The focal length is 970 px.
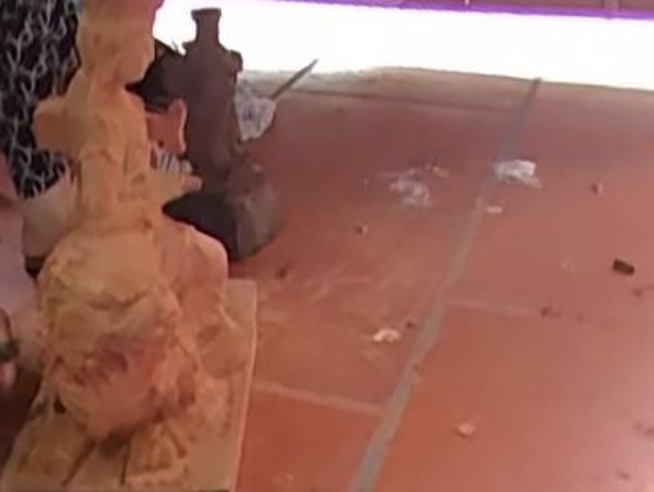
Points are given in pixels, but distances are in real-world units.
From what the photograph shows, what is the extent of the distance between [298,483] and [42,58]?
0.64m

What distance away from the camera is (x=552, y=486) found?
3.259 ft

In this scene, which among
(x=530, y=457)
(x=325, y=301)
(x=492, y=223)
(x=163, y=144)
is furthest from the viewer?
(x=492, y=223)

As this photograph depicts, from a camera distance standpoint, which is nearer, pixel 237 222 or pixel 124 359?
pixel 124 359

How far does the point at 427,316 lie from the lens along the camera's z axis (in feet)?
4.07

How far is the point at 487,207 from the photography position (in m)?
1.58

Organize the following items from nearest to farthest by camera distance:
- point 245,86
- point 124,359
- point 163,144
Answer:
point 124,359, point 163,144, point 245,86

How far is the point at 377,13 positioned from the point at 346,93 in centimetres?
17.8

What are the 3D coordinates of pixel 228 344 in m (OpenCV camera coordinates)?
(-0.114, 0.114, 1.119)

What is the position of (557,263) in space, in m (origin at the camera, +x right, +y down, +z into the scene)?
(0.333, 0.025, 1.419)

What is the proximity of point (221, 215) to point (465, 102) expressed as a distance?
2.532ft

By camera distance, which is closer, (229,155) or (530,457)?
(530,457)

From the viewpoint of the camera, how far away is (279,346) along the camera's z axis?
1.27 meters

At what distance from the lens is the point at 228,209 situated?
4.577 ft

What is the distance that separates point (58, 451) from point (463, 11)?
124.9 centimetres

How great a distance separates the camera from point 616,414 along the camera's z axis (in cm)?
107.4

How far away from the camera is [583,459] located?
1.02 metres

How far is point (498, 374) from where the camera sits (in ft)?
3.82

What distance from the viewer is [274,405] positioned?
111.7cm

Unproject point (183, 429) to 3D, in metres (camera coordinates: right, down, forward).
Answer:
(-0.145, 0.185, 0.981)

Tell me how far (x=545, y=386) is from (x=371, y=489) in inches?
10.65

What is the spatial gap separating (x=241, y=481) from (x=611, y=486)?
369 mm

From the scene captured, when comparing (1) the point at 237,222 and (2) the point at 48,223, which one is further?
(1) the point at 237,222
